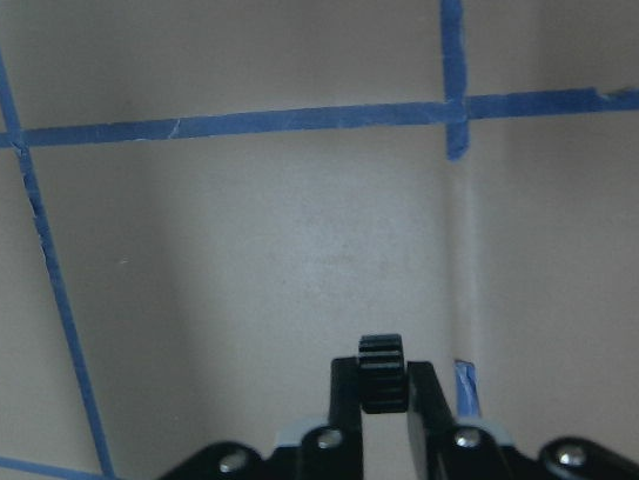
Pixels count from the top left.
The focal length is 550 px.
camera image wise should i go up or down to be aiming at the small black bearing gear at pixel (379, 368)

Up, in the camera frame.

